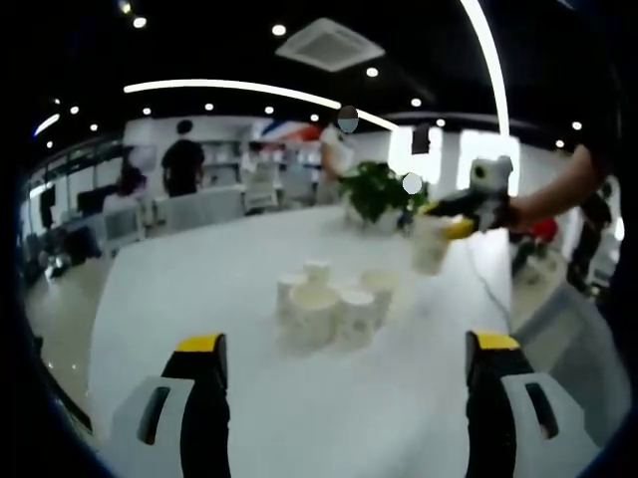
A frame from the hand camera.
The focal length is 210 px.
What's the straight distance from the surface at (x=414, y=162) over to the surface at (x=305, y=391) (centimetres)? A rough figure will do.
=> I'd say 597 cm.
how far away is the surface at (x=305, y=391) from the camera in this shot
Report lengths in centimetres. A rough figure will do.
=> Maybe 22 cm.
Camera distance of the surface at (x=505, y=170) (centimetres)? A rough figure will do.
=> About 26 cm from the camera.
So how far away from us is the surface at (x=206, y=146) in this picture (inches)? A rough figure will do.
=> Depth: 151 in.
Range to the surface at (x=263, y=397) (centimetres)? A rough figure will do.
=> Maybe 20 cm.
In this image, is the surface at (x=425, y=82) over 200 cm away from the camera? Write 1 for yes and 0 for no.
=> 1
